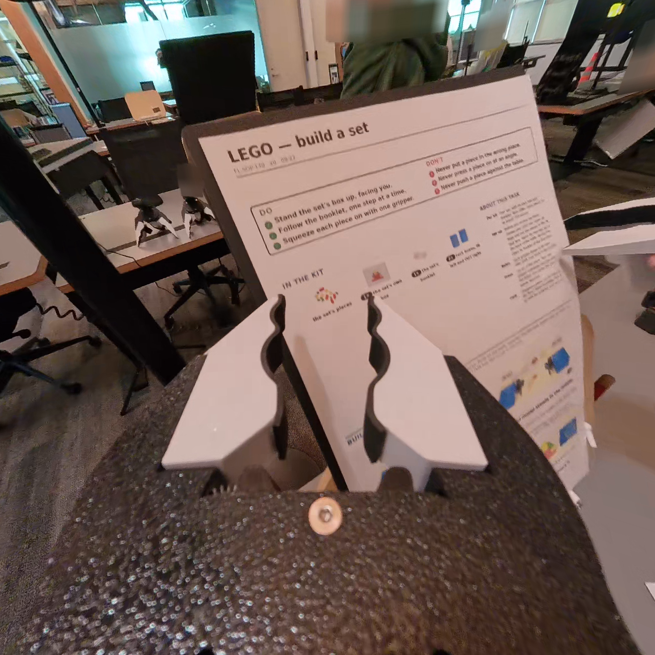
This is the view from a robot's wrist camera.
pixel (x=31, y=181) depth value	25.9 centimetres
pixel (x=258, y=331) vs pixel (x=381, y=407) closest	pixel (x=381, y=407)
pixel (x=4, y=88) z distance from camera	367.7 centimetres
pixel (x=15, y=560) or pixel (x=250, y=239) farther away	pixel (x=15, y=560)
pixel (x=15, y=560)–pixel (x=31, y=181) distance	155.9 centimetres
